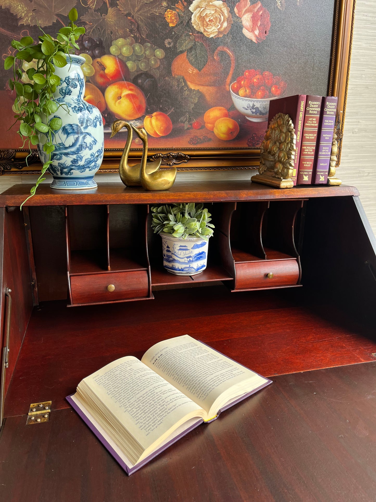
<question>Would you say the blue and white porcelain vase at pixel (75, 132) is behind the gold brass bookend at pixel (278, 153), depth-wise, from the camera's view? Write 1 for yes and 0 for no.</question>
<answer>0</answer>
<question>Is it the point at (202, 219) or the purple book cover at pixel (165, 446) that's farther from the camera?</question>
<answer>point at (202, 219)</answer>
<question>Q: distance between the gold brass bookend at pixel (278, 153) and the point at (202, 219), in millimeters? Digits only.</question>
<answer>228</answer>
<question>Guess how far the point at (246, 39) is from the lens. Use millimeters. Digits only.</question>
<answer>1185</answer>
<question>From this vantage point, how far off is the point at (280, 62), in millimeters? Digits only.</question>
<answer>1225</answer>
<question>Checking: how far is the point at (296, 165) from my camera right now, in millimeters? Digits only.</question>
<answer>1116</answer>
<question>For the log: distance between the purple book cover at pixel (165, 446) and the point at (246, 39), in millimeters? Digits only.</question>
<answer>926</answer>
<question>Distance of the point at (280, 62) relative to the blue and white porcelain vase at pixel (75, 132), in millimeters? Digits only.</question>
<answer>572</answer>
